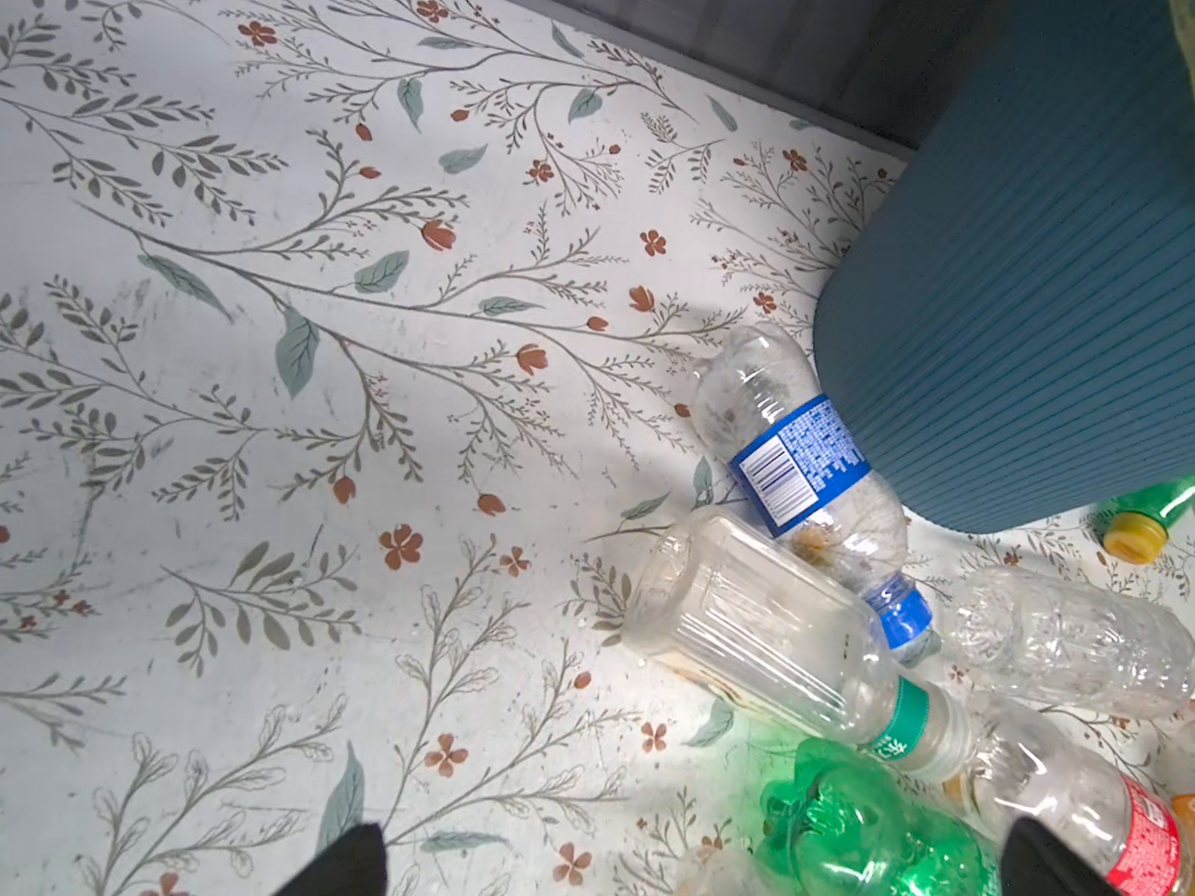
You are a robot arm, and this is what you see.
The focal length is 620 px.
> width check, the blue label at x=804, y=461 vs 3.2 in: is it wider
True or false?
false
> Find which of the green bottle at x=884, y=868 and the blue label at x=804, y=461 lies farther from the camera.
blue label
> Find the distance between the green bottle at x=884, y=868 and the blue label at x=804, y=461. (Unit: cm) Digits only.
15.2
